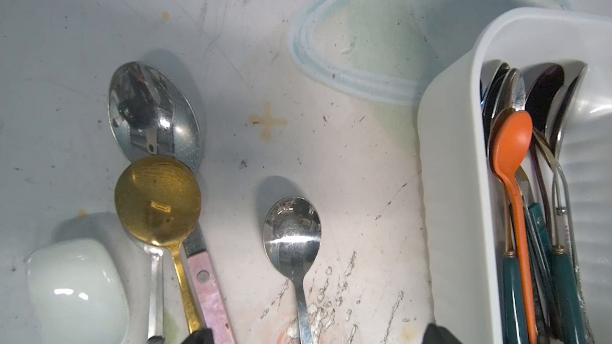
Relative to the gripper, which way, right or left in the camera view, is the green handle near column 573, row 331's sideways misalignment?
Right.

Which side edge of the image does the white ceramic spoon near column 78, row 297 fail to be nearer to than the silver spoon near column 292, row 225, right or left?
Right.

If a torch held at the camera lights two identical objects, which ends up lit more weakly, the white ceramic spoon near column 78, row 297 or the green handle?
The green handle.

Would a small leftward shift of the gripper, as seen by the wrist camera, take it away from or toward the green handle?
Away from.

If the silver spoon near column 292, row 225 were mistakenly moved to exactly where the white ceramic spoon near column 78, row 297 is, would it shift to the right or left?
Left.

